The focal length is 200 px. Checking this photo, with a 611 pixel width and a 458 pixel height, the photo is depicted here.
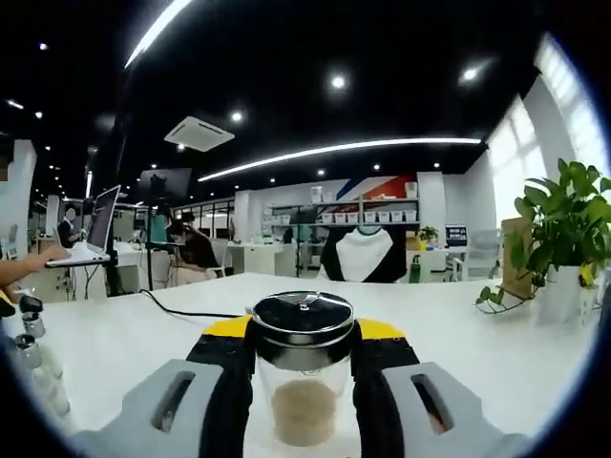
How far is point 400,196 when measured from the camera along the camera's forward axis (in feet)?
15.029

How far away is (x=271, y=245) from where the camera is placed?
3686mm

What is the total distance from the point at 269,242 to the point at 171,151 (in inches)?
119.96

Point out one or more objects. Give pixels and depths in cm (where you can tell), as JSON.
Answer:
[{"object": "potted plant", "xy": [563, 239]}, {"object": "seasoning bottle", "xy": [303, 377], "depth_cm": 8.1}]

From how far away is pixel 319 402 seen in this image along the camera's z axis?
0.080 metres

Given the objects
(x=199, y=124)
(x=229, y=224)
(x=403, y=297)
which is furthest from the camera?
(x=229, y=224)

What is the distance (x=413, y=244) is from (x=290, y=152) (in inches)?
120.62

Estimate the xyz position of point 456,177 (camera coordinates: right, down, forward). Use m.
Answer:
(3.928, -1.314, 3.942)

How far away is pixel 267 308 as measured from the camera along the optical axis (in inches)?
4.00

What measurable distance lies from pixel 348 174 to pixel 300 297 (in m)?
5.773

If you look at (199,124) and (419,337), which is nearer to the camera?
(419,337)

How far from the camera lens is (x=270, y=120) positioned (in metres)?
3.048

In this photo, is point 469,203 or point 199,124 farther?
point 469,203

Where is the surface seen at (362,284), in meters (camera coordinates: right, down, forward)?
(0.245, 0.232, 0.793)

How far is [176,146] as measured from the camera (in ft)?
10.849

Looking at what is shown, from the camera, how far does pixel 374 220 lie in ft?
15.270

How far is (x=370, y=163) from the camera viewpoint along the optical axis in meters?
4.887

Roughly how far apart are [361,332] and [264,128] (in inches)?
148.64
